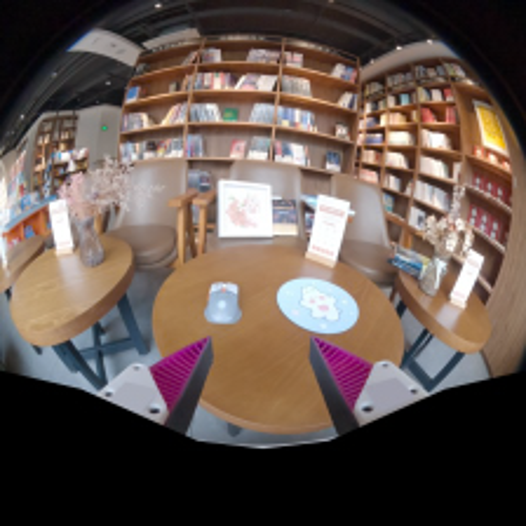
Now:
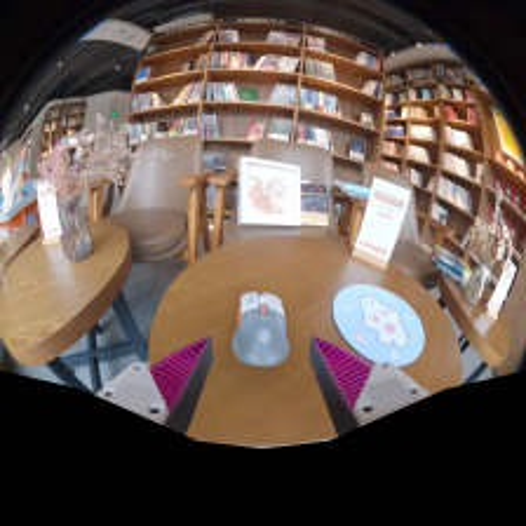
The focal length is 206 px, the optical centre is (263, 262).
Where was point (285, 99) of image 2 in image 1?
[263, 118]
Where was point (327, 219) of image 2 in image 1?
[296, 229]
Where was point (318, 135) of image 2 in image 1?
[294, 150]
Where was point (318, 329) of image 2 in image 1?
[263, 307]
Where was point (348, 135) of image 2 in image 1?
[325, 148]
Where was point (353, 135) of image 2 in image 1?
[329, 147]
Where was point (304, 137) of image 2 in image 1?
[281, 153]
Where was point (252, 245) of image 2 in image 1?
[225, 253]
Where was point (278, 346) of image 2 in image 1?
[230, 311]
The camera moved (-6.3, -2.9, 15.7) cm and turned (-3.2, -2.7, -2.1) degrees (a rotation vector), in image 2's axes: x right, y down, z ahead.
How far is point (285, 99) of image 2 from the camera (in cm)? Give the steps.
In image 1: (263, 118)
Lens distortion: too large to triangulate
Depth ≈ 137.7 cm
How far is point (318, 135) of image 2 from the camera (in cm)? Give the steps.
In image 1: (294, 150)
Lens distortion: too large to triangulate
Depth ≈ 155.5 cm
